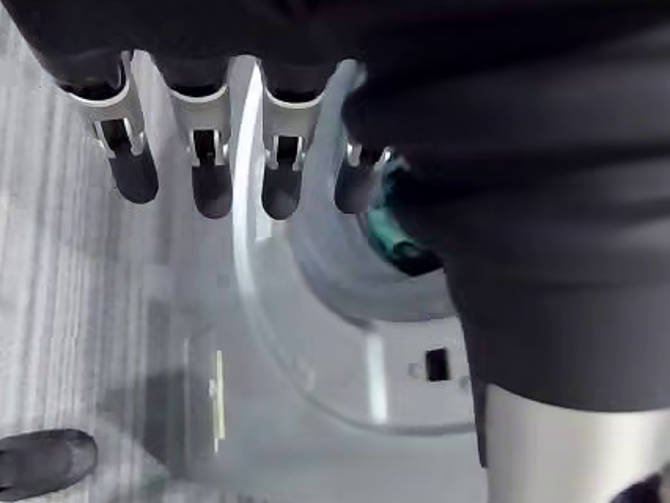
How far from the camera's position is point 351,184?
136mm

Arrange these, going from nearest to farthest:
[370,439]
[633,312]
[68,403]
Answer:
[633,312]
[370,439]
[68,403]

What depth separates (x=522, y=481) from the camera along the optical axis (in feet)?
0.288

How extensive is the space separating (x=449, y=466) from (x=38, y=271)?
554mm

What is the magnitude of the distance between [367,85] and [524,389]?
5.4 cm

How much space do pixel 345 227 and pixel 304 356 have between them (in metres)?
0.113

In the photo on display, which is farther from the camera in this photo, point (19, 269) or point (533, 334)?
point (19, 269)

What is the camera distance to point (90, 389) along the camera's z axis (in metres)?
0.565

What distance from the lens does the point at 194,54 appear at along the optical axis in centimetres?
8.0

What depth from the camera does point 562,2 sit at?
0.049m

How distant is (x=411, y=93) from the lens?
0.205 feet

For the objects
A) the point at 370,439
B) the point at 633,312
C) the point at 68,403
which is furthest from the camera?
the point at 68,403

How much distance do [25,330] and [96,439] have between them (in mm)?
156

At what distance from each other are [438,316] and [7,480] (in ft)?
1.569

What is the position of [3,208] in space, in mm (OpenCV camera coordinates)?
(-416, -54, 580)

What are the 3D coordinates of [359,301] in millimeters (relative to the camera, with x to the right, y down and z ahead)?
(16, 34, 325)

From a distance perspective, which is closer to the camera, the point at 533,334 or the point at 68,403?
the point at 533,334

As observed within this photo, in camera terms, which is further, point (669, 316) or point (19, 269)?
point (19, 269)

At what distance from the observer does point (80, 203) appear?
62.8 centimetres

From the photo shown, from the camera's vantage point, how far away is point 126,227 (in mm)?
650

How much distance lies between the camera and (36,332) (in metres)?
0.555

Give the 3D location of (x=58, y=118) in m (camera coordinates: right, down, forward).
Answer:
(-0.382, -0.183, 0.650)
